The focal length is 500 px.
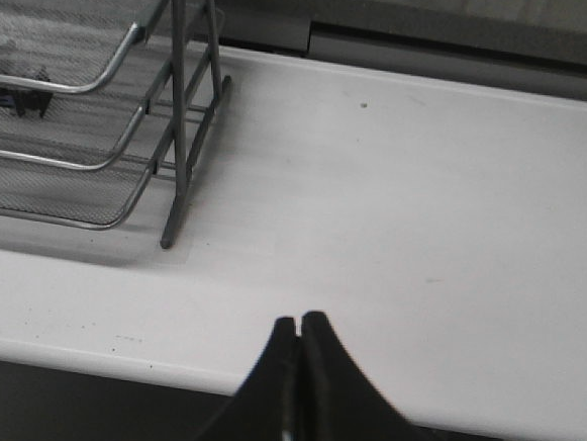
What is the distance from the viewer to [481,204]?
52.8cm

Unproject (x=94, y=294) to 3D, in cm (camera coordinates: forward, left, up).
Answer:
(40.7, 16.1, -6.0)

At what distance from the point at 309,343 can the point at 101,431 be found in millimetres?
947

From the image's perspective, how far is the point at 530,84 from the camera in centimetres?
68.0

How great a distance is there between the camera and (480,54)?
66.2 centimetres

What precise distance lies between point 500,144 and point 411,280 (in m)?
0.259

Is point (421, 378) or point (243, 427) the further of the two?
point (421, 378)

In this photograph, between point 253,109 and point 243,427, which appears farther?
point 253,109

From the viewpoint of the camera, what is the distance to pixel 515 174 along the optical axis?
22.41 inches

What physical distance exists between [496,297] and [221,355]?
247mm

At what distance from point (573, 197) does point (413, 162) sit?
0.580 ft

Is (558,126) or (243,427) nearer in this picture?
(243,427)

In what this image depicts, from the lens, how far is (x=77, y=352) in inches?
14.72

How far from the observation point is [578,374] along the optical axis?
402 mm

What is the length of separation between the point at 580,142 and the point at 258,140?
0.404 metres

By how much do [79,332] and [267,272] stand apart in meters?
0.156

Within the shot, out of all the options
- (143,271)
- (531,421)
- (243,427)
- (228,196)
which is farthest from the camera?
(228,196)

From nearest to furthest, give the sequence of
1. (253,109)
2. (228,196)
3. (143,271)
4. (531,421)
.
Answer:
1. (531,421)
2. (143,271)
3. (228,196)
4. (253,109)

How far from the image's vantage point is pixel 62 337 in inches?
14.95

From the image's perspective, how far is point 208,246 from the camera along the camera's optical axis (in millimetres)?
453

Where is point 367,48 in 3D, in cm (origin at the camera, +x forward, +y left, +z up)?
(67.1, -9.9, 23.2)

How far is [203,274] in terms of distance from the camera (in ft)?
1.417

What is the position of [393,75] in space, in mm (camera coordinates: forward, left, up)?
(687, -138, 200)
